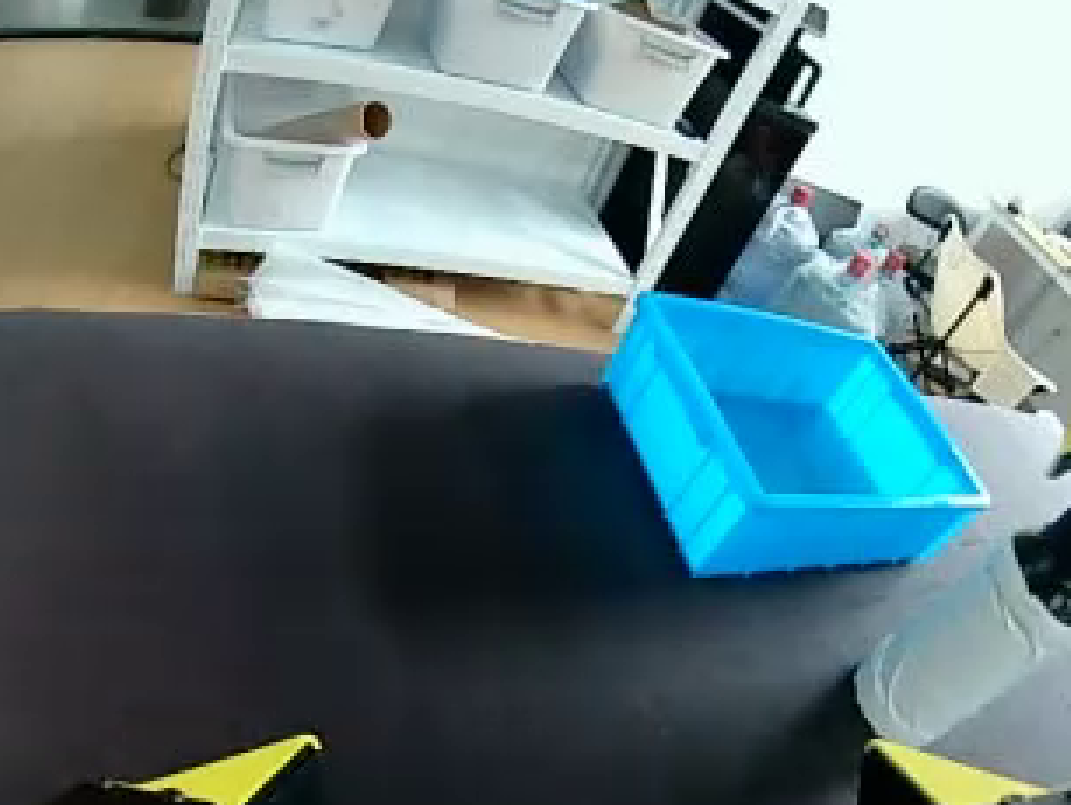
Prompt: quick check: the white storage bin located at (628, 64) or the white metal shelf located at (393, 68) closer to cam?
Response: the white metal shelf

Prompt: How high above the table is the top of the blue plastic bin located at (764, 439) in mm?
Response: 75 mm

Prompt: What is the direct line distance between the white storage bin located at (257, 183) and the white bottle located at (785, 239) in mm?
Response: 1325 mm

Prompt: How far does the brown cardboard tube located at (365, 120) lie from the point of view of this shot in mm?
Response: 1295 mm

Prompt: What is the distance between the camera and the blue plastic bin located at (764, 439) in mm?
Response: 522 mm

